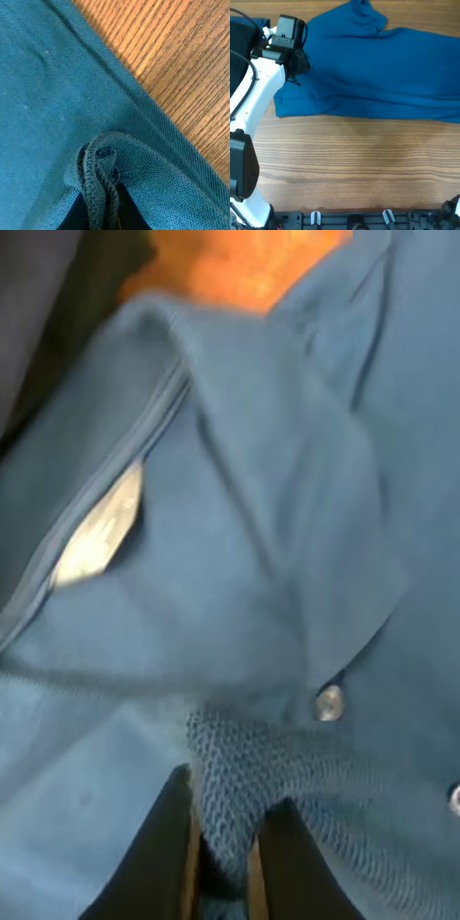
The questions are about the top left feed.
**2.1 inches: is the shirt at (0,96) farther than that from the camera? Write 1 for yes and 0 for no.**
1

**how far is it the spot at pixel (1,137) to the shirt at (0,96)
In inches, please.**
Somewhere around 1.1 inches.

**Check whether the spot at pixel (1,137) lies at a greater depth than the spot at pixel (190,184). Write 1 for yes and 0 for no.**
1

**Which is the closer of the two, the spot at pixel (110,199) or the spot at pixel (110,70)?**
The spot at pixel (110,199) is closest.

**What's the distance to the spot at pixel (43,71) from the camera position (inches)?**
About 4.6 inches from the camera.

**Calculate the distance from the spot at pixel (43,71) to the spot at pixel (39,157). In inches, please.**
Just about 2.1 inches.

**What is the direct line distance between the spot at pixel (110,199) and the spot at pixel (110,70) (inches)?**
Somewhere around 2.6 inches.

**Please report the distance between the lens and the spot at pixel (39,157). In inches, please.**
About 5.1 inches from the camera.

